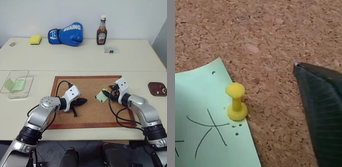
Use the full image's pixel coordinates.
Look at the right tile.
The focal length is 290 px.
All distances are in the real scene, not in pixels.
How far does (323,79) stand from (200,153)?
0.153 feet

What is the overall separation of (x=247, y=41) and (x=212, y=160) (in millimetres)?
54

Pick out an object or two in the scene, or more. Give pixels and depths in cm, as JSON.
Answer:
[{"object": "yellow pin", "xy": [237, 102], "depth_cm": 10.0}, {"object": "note", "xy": [190, 165], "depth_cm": 9.6}]

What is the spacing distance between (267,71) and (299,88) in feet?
0.047

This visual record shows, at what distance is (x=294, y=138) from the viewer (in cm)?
10.5

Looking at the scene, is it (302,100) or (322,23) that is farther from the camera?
(322,23)

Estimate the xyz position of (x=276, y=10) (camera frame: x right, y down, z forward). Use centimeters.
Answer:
(0.8, -3.5, 13.9)

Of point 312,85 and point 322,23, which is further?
point 322,23

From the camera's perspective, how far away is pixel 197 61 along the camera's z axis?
11.9cm

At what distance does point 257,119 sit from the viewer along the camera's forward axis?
10.8cm

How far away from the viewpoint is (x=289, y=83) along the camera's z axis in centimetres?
11.7

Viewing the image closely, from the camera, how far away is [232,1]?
141 millimetres

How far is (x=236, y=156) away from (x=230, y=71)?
0.035m

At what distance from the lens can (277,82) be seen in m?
0.117

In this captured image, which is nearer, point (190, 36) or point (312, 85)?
point (312, 85)

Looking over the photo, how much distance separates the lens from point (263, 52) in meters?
0.124

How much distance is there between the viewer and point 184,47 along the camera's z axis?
123 mm

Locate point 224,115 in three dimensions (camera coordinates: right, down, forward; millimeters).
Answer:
(-13, 12, 106)
